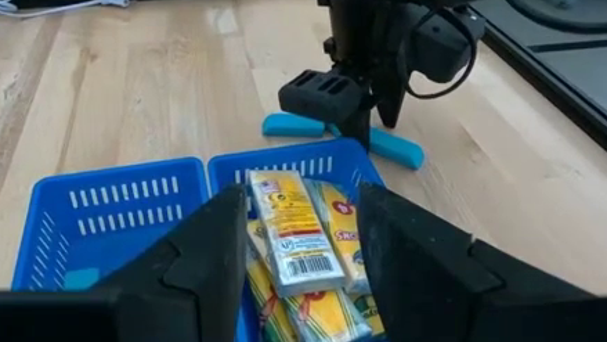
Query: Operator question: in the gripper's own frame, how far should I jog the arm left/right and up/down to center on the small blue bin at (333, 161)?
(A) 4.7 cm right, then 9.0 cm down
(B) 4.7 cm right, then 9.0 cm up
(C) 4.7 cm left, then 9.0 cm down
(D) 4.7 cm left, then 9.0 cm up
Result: (A) 4.7 cm right, then 9.0 cm down
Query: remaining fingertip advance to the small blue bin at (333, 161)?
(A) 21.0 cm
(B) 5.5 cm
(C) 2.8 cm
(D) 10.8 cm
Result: (A) 21.0 cm
